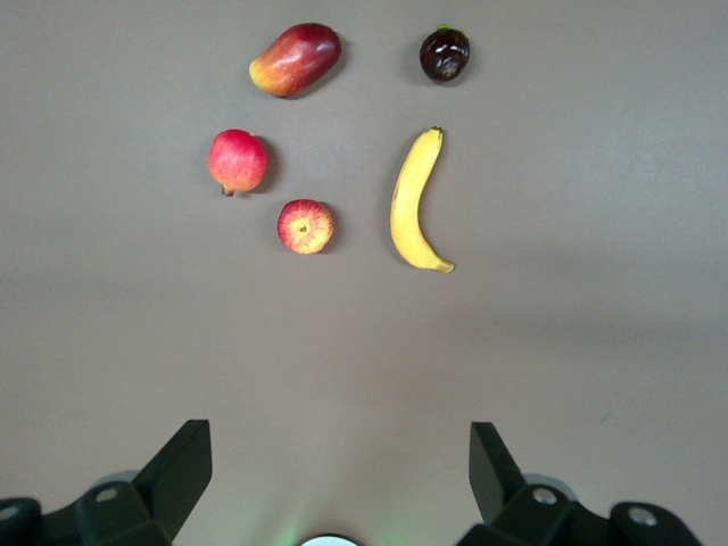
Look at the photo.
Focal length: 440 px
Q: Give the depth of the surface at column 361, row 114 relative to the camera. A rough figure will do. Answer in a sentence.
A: The depth of the surface at column 361, row 114 is 59 centimetres.
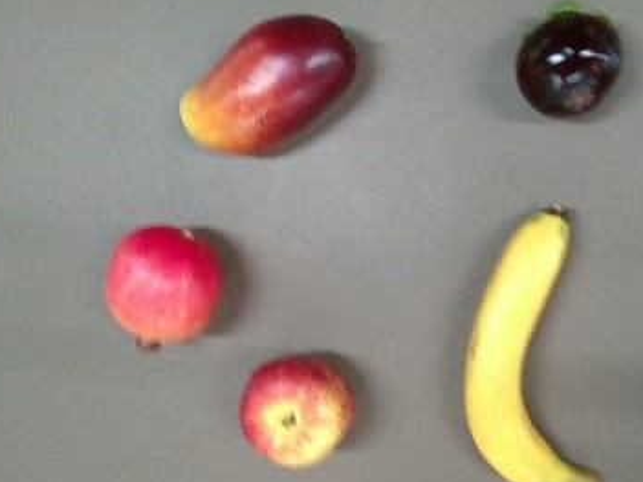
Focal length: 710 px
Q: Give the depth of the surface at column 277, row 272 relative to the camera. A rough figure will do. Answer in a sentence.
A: The depth of the surface at column 277, row 272 is 51 centimetres.
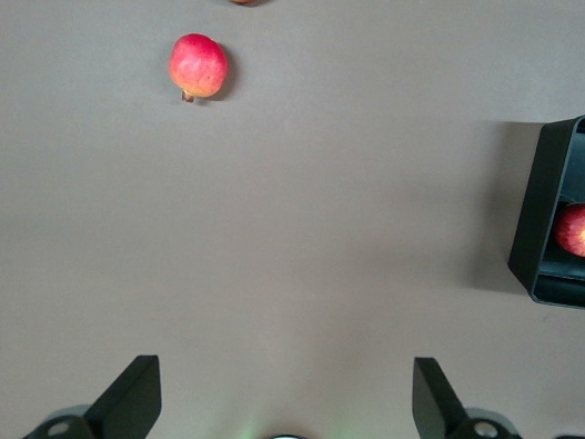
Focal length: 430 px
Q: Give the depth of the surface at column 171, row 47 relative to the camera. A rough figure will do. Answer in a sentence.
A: The depth of the surface at column 171, row 47 is 61 centimetres.
